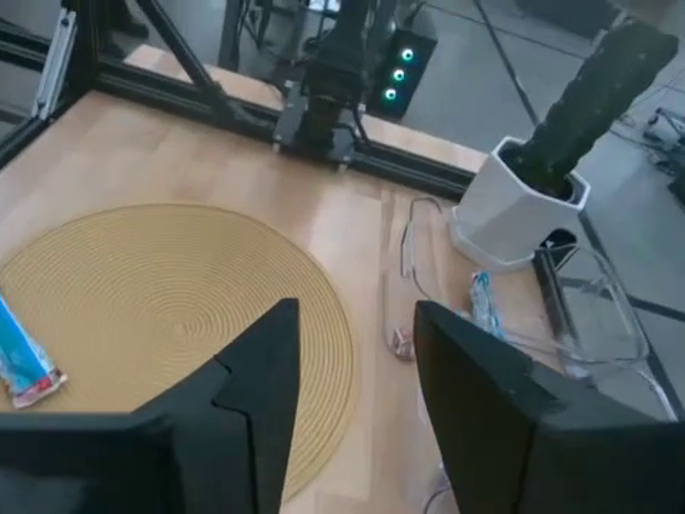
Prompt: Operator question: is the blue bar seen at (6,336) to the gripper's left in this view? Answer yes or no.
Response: yes

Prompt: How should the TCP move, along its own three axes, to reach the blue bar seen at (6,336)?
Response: 267 millimetres to the left, then 142 millimetres down, then 239 millimetres forward

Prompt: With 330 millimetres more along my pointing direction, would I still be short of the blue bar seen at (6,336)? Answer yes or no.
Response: no

